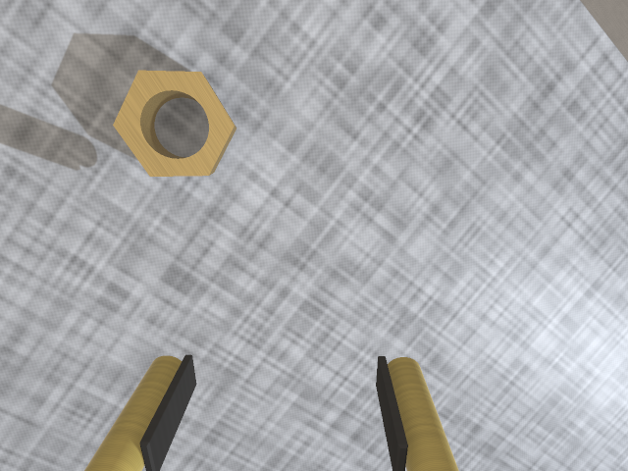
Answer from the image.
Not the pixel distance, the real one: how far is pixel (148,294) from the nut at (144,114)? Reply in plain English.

Between pixel (148,294) and the nut at (144,114), the distance is 8.3 centimeters.

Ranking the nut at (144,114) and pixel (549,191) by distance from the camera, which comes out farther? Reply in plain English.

Seen from the camera, of the nut at (144,114) and pixel (549,191) the further one is pixel (549,191).

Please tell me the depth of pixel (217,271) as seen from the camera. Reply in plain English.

Pixel (217,271) lies at roughly 17.6 centimeters from the camera.

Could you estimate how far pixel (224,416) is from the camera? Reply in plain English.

The picture puts pixel (224,416) at a depth of 19.5 centimeters.

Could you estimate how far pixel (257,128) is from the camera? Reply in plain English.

In this image, the depth of pixel (257,128) is roughly 16.4 centimeters.

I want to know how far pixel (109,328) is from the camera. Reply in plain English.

The camera sees pixel (109,328) at a depth of 17.4 centimeters.

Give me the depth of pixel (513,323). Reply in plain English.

Pixel (513,323) appears at a camera distance of 21.0 centimeters.

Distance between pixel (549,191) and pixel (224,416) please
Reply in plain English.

The vector from pixel (549,191) to pixel (224,416) has a length of 21.1 centimeters.

